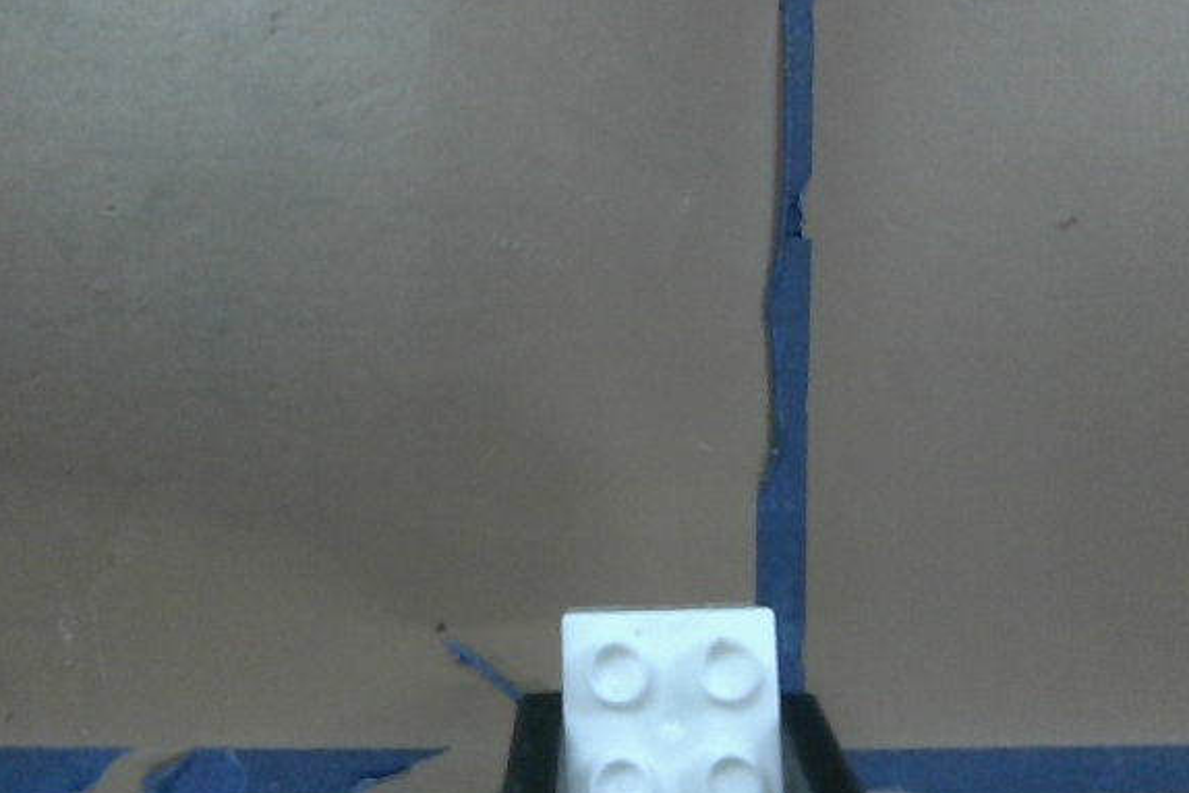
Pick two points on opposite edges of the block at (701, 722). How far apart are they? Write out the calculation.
Physical span ≈ 3.1 cm
Opposite edges: (565, 726), (778, 720)
Span in the image = √((778 − 565)² + (726 − 720)²) = 213 px
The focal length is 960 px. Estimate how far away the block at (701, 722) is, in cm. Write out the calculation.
Distance from the camera = focal length × physical span / span in the image = 960 × 3.1 / 213 = 14.0 cm
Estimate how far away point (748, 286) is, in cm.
19.1
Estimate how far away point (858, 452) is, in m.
0.190
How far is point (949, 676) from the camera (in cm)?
18.9
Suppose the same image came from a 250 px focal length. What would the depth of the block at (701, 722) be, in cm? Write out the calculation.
Distance from the camera = focal length × physical span / span in the image = 250 × 3.1 / 213 = 3.6 cm
